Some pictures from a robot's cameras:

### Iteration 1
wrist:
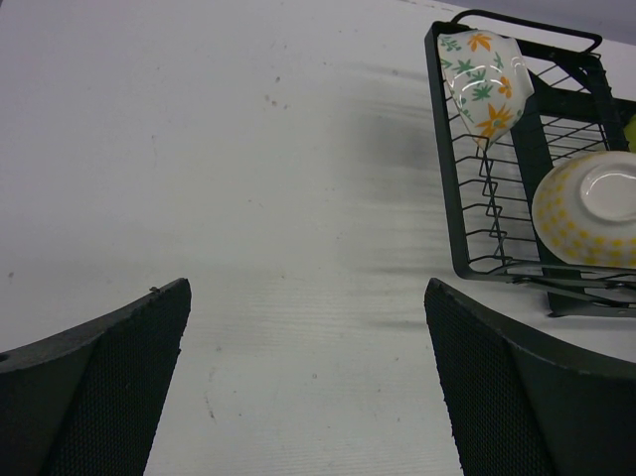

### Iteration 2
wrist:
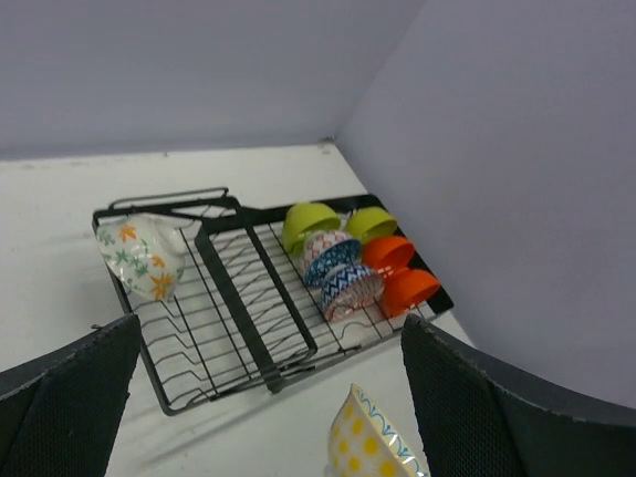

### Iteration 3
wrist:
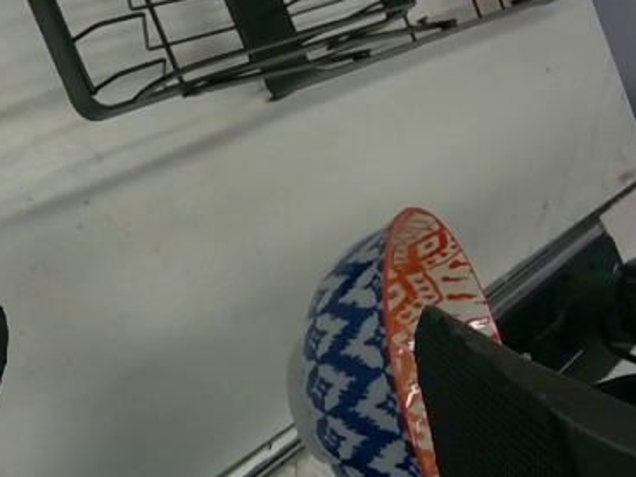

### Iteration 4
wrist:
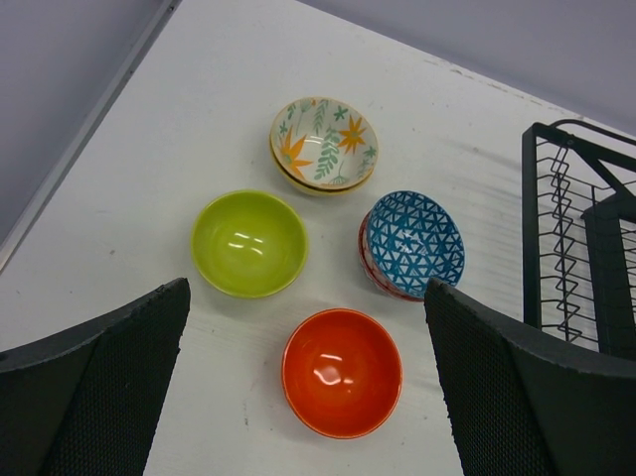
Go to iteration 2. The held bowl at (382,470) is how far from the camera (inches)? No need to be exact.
around 11 in

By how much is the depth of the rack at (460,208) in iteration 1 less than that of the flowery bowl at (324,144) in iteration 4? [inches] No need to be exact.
6 in

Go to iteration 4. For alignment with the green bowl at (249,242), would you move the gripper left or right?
left

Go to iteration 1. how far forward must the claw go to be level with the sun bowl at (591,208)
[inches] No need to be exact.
around 6 in

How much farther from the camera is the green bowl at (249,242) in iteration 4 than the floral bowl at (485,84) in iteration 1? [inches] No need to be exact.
3 in

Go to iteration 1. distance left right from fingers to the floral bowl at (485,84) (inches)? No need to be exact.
right: 6 in

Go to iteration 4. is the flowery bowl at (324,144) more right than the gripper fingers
yep

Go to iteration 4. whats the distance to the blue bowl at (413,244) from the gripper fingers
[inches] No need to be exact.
around 13 in

